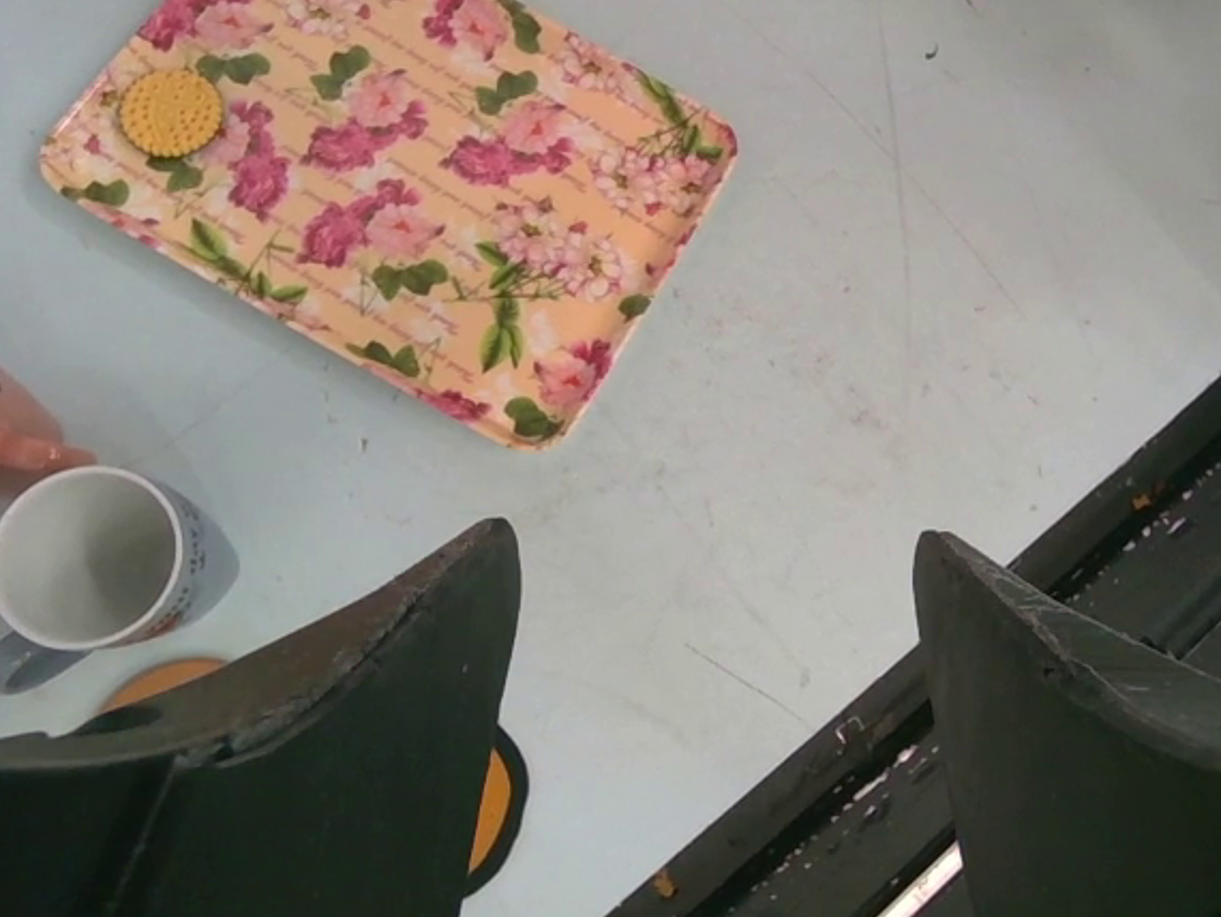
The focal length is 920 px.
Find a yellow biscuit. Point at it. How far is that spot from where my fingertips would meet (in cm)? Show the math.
Where the fingertips would meet: at (706, 548), depth ≈ 14.9 cm
Yellow biscuit: at (170, 114), depth ≈ 46.5 cm
Ahead = object depth - fingertip depth = 46.5 - 14.9 = 31.6 cm
Right of the fingertips ≈ -27.9 cm
Down from the fingertips ≈ -18.3 cm
Distance = sqrt(ahead^2 + right^2 + down^2) = sqrt(31.6^2 + (-27.9)^2 + (-18.3)^2) = 46.0 cm
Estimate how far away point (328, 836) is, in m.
0.078
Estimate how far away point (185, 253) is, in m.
0.451
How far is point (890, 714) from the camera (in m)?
0.459
